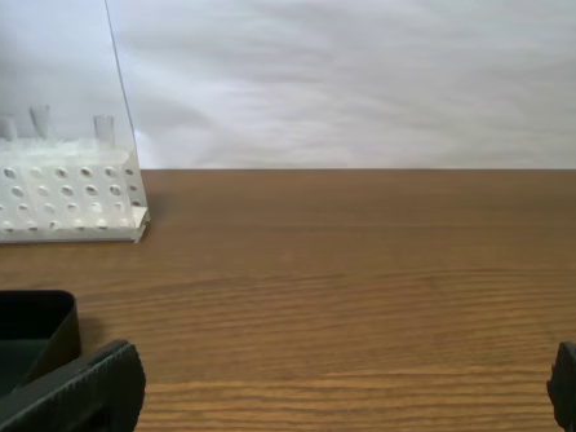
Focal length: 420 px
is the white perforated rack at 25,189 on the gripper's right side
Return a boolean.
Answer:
false
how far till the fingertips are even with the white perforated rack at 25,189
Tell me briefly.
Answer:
The approach-axis offset between the TCP and the white perforated rack at 25,189 is 276 millimeters.
